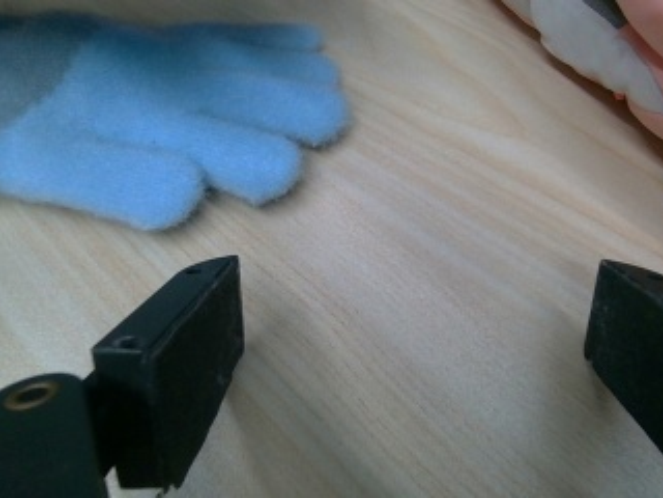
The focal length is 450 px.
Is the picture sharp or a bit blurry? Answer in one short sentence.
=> The picture is a bit soft and grainy, with little fine detail.
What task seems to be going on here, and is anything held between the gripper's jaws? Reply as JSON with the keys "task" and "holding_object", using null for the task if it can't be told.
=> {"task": null, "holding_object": false}
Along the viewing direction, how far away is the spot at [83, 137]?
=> 12.6 cm
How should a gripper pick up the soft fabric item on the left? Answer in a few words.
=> Pinch a fold and lift gently.
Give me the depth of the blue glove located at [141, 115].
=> 12.8 cm
